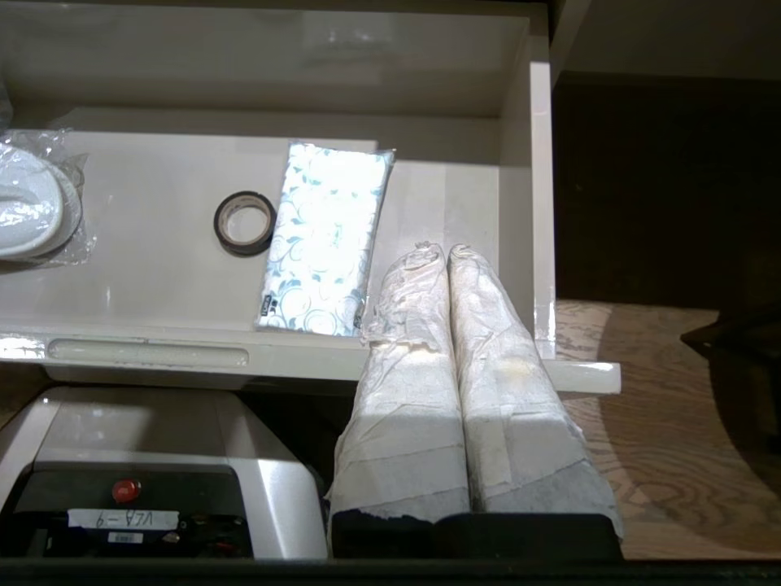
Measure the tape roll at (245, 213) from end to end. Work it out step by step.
Physical span ≈ 6.9 cm
Edges: (236, 255), (251, 191)
Span in pixels = √((251 - 236)² + (255 - 191)²) = 66 px
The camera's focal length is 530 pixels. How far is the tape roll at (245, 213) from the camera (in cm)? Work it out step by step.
Distance from the camera = focal length × physical span / span in pixels = 530 × 6.9 / 66 = 55.4 cm
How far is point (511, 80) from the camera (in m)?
0.499
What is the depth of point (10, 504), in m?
0.611
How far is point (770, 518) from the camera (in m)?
0.826
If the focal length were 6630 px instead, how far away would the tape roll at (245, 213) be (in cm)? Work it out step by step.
Distance from the camera = focal length × physical span / span in pixels = 6630 × 6.9 / 66 = 693.1 cm
